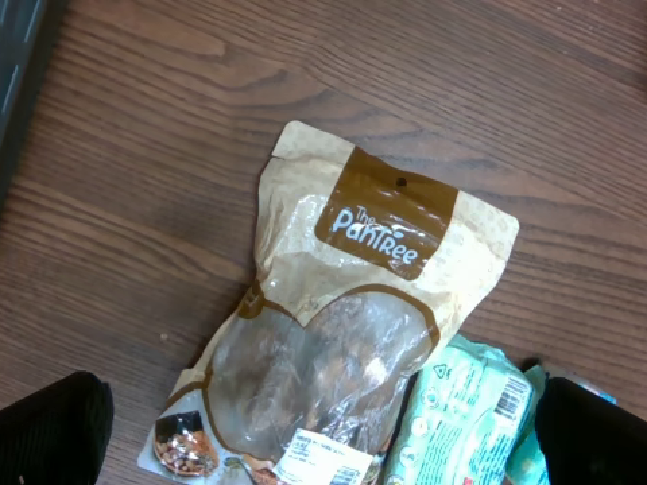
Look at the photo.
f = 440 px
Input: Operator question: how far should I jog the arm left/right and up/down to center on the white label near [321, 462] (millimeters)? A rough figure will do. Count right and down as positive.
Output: [+2, +148]
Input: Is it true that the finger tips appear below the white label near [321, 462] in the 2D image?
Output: no
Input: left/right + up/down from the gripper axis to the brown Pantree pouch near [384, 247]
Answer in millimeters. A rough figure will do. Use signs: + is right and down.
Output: [+39, +40]
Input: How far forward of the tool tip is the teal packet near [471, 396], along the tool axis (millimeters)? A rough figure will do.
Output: 130
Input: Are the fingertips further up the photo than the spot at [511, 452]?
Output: yes
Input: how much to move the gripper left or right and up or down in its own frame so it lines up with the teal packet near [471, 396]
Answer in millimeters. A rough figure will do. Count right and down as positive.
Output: [+95, +132]
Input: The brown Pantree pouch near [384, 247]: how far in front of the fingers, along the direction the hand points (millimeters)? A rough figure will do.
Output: 155
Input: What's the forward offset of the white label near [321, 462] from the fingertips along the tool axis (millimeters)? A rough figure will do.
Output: 97
